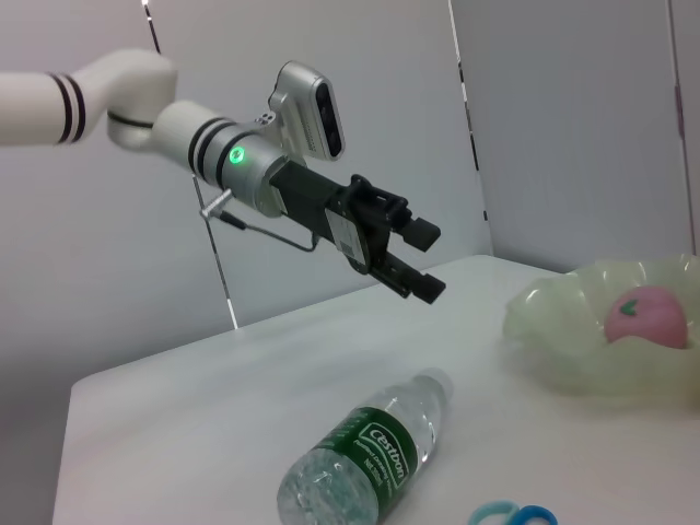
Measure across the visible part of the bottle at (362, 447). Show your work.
Actual size ≈ 5.8 cm
Edges: (340, 422), (402, 490)
Size in pixels = sqrt((402 - 340)^2 + (490 - 422)^2) = 92 px
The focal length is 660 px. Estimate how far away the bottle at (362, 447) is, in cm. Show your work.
Distance = focal length * actual size / size in pixels = 660 * 5.8 / 92 = 41.6 cm
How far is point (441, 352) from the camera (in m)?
0.67
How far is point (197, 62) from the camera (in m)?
0.85
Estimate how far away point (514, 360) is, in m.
0.62
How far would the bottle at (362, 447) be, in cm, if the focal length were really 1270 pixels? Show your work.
Distance = focal length * actual size / size in pixels = 1270 * 5.8 / 92 = 80.1 cm
